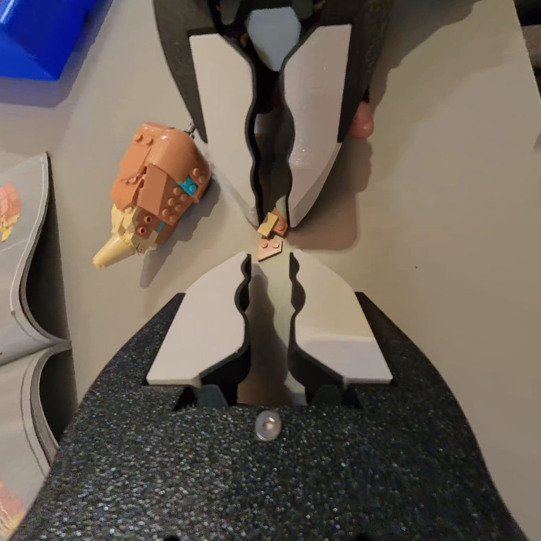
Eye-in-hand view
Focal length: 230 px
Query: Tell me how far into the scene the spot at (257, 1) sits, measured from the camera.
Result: Depth: 92mm.
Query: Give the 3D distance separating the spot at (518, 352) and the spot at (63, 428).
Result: Approximately 286mm.
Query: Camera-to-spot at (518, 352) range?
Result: Somewhere near 122mm.
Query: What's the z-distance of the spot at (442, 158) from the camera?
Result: About 149mm.
